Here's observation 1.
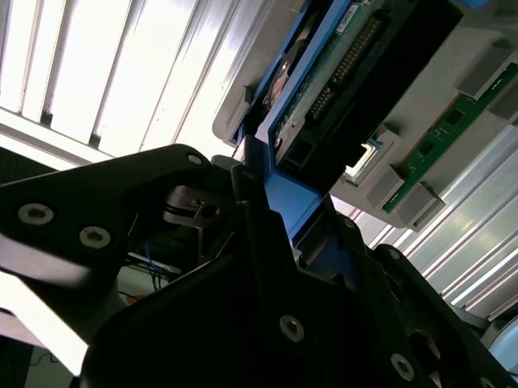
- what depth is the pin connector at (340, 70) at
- 10.2 cm
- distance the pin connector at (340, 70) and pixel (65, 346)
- 10.1 cm
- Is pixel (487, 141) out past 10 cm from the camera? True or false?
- true
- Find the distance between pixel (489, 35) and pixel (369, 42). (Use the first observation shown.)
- 19.3 cm
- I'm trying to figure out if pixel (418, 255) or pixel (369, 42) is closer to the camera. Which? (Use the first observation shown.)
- pixel (369, 42)
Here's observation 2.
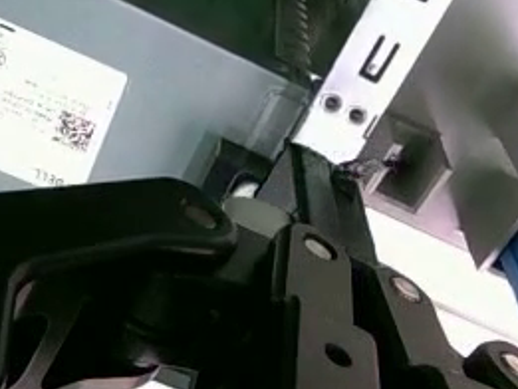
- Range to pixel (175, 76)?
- 20.9 cm
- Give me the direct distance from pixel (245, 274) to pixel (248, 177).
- 9.7 cm
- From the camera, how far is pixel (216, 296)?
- 11.0 cm
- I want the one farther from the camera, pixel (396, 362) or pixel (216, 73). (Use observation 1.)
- pixel (216, 73)
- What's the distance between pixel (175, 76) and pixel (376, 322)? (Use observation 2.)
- 11.2 cm
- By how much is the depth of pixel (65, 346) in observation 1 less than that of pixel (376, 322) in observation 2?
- 5.5 cm
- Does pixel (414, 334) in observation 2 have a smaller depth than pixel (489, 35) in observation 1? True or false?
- true
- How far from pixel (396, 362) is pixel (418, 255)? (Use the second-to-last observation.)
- 30.9 cm
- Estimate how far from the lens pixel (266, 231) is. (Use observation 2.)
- 13.0 cm
